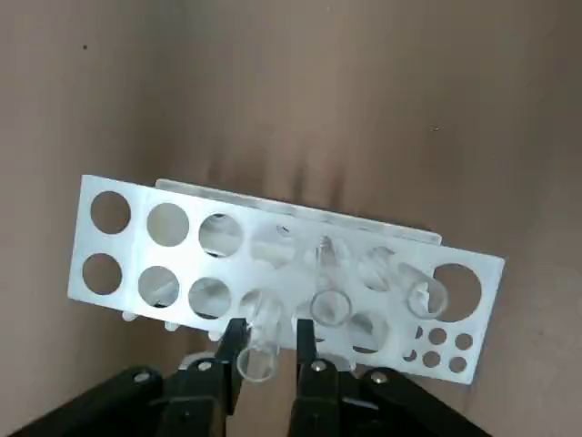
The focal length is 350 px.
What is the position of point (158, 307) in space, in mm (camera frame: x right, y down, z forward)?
(-72, 45, 189)

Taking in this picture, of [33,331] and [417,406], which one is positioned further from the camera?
[33,331]

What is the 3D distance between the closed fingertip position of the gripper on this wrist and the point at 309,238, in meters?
0.054

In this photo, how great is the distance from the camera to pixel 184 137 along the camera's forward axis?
276 mm

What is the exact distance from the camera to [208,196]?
0.273 meters

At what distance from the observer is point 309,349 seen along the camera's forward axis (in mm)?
122

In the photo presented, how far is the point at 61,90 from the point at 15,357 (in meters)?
0.232

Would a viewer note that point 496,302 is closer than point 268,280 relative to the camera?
No

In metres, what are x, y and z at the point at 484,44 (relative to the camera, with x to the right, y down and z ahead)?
(0.140, -0.131, 0.255)

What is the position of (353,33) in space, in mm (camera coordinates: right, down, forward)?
(45, -141, 260)

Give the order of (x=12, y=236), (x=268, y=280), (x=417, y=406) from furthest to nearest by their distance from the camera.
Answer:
(x=12, y=236) > (x=268, y=280) > (x=417, y=406)

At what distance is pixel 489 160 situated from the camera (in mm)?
263

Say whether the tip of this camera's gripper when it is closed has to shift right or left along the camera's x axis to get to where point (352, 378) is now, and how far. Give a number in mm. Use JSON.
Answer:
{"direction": "right", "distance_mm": 27}

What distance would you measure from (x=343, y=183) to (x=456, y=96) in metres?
0.105

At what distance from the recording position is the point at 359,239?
0.598 ft

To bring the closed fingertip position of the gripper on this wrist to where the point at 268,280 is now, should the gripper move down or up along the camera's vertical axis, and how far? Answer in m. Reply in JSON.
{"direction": "up", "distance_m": 0.021}

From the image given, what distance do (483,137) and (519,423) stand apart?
0.230m

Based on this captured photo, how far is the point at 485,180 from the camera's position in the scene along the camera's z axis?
10.43 inches

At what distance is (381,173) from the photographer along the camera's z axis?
0.269 metres

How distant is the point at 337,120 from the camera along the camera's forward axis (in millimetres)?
267

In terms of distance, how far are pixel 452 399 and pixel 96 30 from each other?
40.7cm

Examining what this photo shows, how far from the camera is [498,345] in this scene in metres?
0.277

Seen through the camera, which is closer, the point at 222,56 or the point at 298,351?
the point at 298,351

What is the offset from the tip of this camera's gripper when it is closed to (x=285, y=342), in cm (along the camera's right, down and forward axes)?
(0.4, 1.2, 3.0)

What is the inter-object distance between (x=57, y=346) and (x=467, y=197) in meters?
0.361

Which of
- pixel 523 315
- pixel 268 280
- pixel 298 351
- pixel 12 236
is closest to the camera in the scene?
pixel 298 351

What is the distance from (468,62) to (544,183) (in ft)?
0.349
